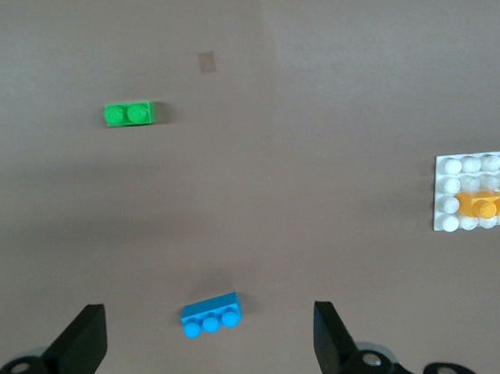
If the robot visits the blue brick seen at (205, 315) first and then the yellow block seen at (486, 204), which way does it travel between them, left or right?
right
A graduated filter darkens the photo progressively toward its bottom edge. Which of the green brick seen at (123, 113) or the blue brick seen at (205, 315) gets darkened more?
the blue brick
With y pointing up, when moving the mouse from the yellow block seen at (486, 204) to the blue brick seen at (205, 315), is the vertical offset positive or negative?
negative
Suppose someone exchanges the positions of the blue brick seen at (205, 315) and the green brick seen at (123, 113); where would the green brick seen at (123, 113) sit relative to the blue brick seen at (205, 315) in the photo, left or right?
right
